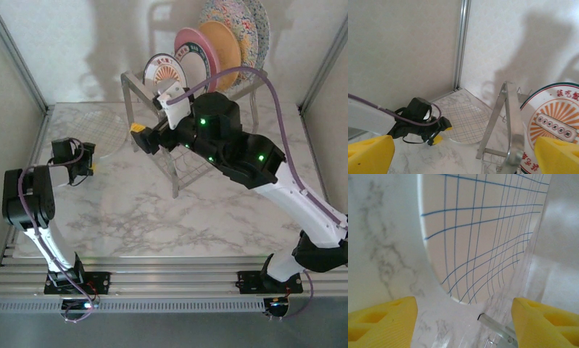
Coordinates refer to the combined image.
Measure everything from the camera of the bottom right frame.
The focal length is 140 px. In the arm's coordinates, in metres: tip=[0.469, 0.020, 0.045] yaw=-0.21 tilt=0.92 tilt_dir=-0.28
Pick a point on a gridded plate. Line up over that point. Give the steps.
Gridded plate: at (492, 228)
Going straight down, the gripper lands at: (431, 284)
Gap right in the image: about 0.087 m
Gap up in the image: about 0.022 m
Image right, in the arm's axes = (cos(yaw), sin(yaw)) = (cos(-0.21), sin(-0.21)) = (0.978, -0.208)
Image up, in the arm's axes = (-sin(yaw), cos(yaw)) = (0.208, 0.978)
Move = gap right * image right + gap up * image up = 0.087 * (0.978, -0.208) + 0.022 * (0.208, 0.978) = (0.090, 0.003) m
New position = tip + move = (0.469, 0.020) + (0.090, 0.003) = (0.559, 0.023) m
Distance to move = sqrt(0.090^2 + 0.003^2) = 0.090 m
Already lined up (within 0.02 m)? 0.090 >= 0.02, so no
